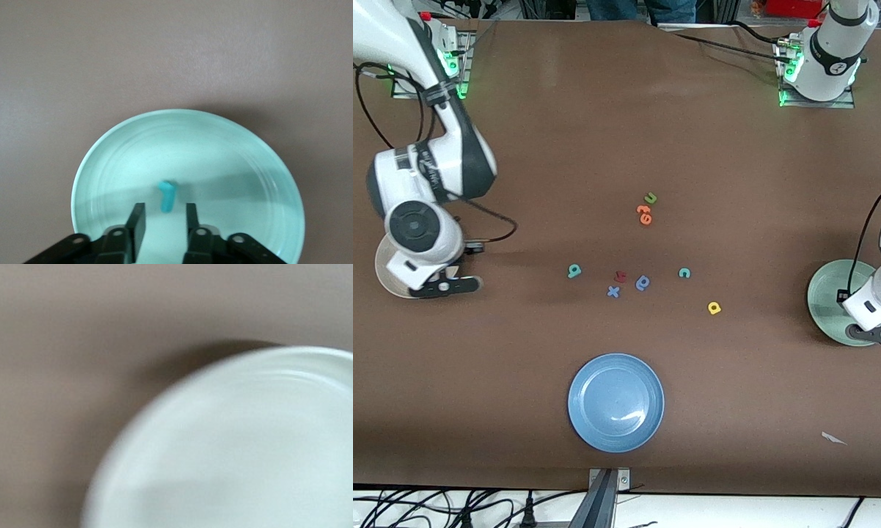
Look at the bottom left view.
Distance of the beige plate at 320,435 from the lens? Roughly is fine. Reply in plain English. The beige plate at 320,435 sits 10in from the camera.
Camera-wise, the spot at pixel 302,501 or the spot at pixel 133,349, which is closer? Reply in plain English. Comparing the spot at pixel 302,501 with the spot at pixel 133,349, the nearer to the camera is the spot at pixel 133,349.
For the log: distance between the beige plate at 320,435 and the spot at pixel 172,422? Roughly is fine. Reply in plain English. The 3D distance between the beige plate at 320,435 and the spot at pixel 172,422 comes to 3in.
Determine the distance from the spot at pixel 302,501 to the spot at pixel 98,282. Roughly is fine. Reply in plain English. As the crow flies, the spot at pixel 302,501 to the spot at pixel 98,282 is 7in.
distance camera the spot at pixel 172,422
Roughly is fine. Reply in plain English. Along the camera's viewing axis, the spot at pixel 172,422 is 9in out.
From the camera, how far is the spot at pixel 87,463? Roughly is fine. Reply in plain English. The scene depth at the spot at pixel 87,463 is 9in.
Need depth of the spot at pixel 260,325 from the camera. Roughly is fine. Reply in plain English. Along the camera's viewing axis, the spot at pixel 260,325 is 9in out.
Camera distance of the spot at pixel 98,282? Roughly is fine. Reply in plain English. The spot at pixel 98,282 lies at roughly 8in from the camera.
